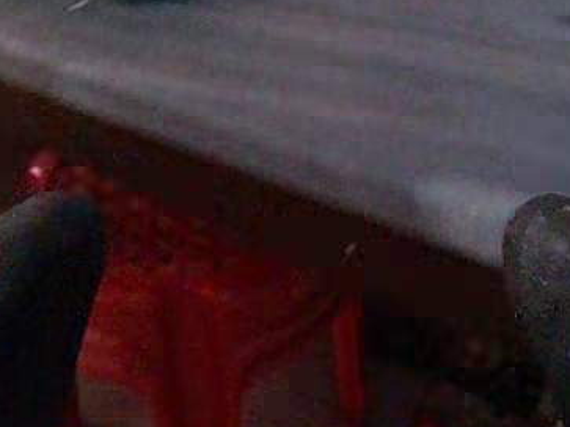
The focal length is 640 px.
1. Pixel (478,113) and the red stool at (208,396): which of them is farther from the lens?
the red stool at (208,396)
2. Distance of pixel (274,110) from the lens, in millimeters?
185 millimeters
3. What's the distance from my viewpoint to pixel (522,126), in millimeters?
178 millimeters
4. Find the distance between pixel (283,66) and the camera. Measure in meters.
0.203 meters
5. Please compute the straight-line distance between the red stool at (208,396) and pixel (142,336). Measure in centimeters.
7.5 centimeters
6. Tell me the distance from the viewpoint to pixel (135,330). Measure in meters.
0.491 meters
